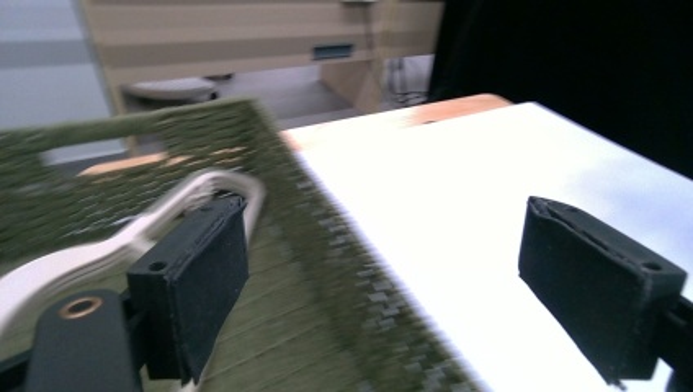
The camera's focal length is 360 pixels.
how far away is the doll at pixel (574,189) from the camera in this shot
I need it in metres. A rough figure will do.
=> not in the image
